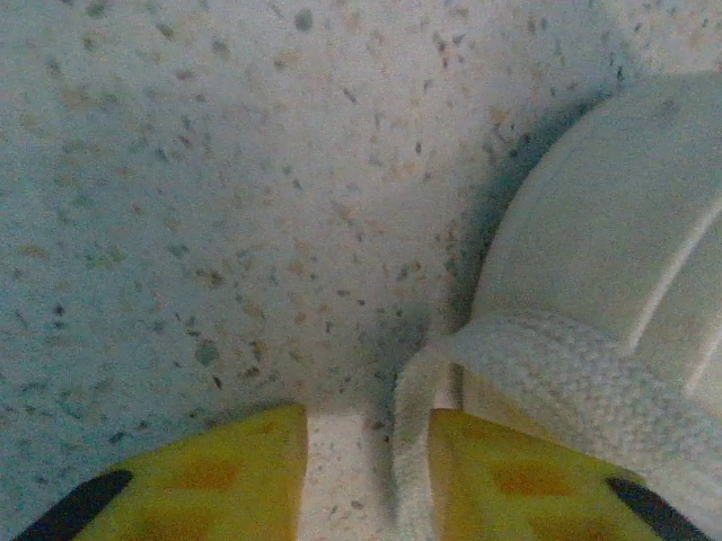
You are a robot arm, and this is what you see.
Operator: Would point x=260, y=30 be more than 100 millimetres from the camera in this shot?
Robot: no
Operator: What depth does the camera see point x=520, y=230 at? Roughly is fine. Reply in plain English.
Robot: Estimated at 88 millimetres.
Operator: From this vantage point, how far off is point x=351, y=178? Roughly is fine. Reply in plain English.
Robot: Approximately 86 millimetres.
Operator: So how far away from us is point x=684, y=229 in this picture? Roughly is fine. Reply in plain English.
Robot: Approximately 66 millimetres.
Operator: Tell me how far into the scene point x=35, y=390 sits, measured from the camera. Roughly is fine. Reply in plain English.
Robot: I'd estimate 74 millimetres.
